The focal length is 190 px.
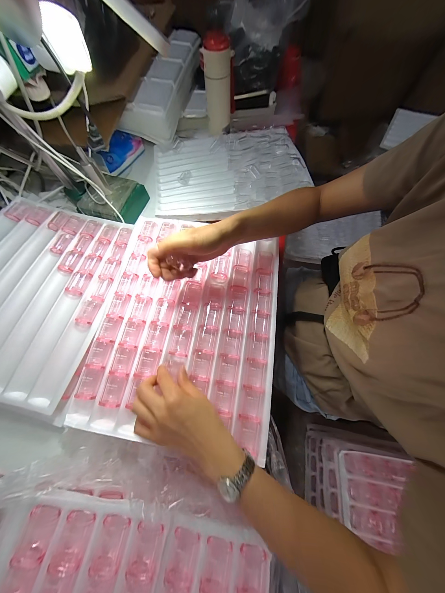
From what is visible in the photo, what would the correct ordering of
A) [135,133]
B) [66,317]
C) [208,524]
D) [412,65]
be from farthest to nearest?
1. [412,65]
2. [135,133]
3. [66,317]
4. [208,524]

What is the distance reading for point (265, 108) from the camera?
1.955 ft

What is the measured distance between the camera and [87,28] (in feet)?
1.351

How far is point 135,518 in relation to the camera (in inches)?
9.26

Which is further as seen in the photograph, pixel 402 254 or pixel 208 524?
pixel 208 524

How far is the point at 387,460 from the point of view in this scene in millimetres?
424

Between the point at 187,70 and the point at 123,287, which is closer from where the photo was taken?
the point at 123,287

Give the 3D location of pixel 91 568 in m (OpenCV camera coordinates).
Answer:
(-0.147, 0.306, 0.217)

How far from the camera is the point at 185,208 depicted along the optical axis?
0.457m

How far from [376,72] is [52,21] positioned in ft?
4.914

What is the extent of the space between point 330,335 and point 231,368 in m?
0.167

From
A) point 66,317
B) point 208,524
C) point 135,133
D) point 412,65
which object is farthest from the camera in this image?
point 412,65

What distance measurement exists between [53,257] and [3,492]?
1.286ft

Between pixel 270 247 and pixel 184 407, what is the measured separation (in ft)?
1.021

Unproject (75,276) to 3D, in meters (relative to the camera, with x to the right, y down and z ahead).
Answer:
(-0.300, -0.042, 0.393)

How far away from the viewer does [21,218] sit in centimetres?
44.3

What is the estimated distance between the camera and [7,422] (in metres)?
0.349

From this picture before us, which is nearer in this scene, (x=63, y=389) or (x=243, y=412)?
(x=243, y=412)

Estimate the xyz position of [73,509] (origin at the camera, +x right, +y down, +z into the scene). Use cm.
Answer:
(-17.9, 25.6, 23.1)

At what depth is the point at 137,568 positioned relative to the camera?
0.730 ft

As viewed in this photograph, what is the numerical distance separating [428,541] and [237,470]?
174 millimetres

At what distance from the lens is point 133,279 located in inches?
14.39

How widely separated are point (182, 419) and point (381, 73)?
5.539 ft
